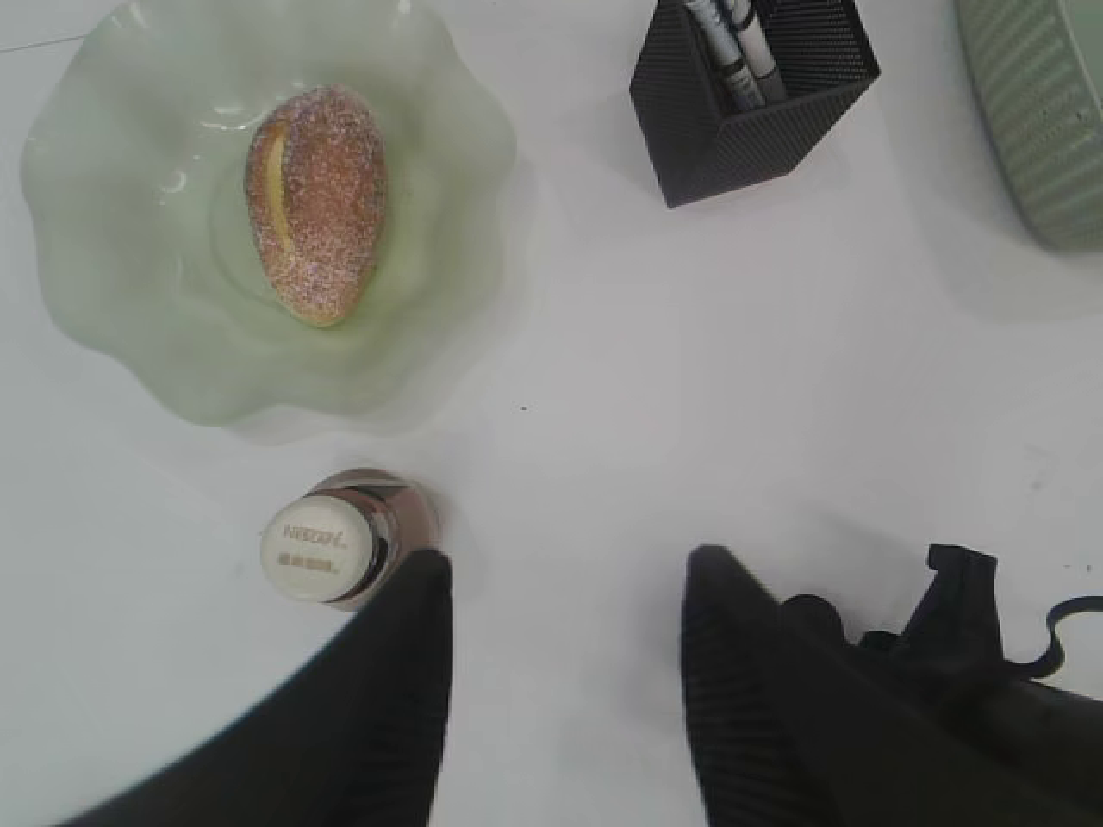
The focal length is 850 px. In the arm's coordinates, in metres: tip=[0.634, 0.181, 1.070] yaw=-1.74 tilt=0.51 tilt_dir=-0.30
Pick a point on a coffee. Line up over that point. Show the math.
Coffee: at (324, 543)
Going straight down, the gripper lands at: (511, 534)
Gap right in the picture ≈ -0.061 m
Gap up in the picture ≈ 0.003 m
Picture right, in the arm's axes = (cos(yaw), sin(yaw)) = (cos(-1.74), sin(-1.74)) = (-0.168, -0.986)
Picture up, in the arm's axes = (-sin(yaw), cos(yaw)) = (0.986, -0.168)
Move = gap right × picture right + gap up × picture up = -0.061 × (-0.168, -0.986) + 0.003 × (0.986, -0.168) = (0.013, 0.060) m
Target = tip + move = (0.634, 0.181) + (0.013, 0.060) = (0.647, 0.241) m
Distance to move = √(0.013² + 0.060²) = 0.061 m
Already lined up (within 0.02 m)? 0.061 ≥ 0.02, so no
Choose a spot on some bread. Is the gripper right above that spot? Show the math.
Bread: at (314, 205)
Going straight down, the gripper lands at: (511, 534)
Gap right in the picture ≈ -0.091 m
Gap up in the picture ≈ 0.145 m
Picture right, in the arm's axes = (cos(yaw), sin(yaw)) = (cos(-1.74), sin(-1.74)) = (-0.168, -0.986)
Picture up, in the arm's axes = (-sin(yaw), cos(yaw)) = (0.986, -0.168)
Move = gap right × picture right + gap up × picture up = -0.091 × (-0.168, -0.986) + 0.145 × (0.986, -0.168) = (0.158, 0.065) m
Target = tip + move = (0.634, 0.181) + (0.158, 0.065) = (0.792, 0.246) m
Distance to move = √(0.158² + 0.065²) = 0.171 m
Lined up (within 0.02 m)? 0.171 ≥ 0.02, so no
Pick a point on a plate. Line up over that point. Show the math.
Plate: at (104, 259)
Going straight down, the gripper lands at: (511, 534)
Gap right in the picture ≈ -0.190 m
Gap up in the picture ≈ 0.125 m
Picture right, in the arm's axes = (cos(yaw), sin(yaw)) = (cos(-1.74), sin(-1.74)) = (-0.168, -0.986)
Picture up, in the arm's axes = (-sin(yaw), cos(yaw)) = (0.986, -0.168)
Move = gap right × picture right + gap up × picture up = -0.190 × (-0.168, -0.986) + 0.125 × (0.986, -0.168) = (0.155, 0.166) m
Target = tip + move = (0.634, 0.181) + (0.155, 0.166) = (0.789, 0.347) m
Distance to move = √(0.155² + 0.166²) = 0.227 m
Already lined up (within 0.02 m)? 0.227 ≥ 0.02, so no
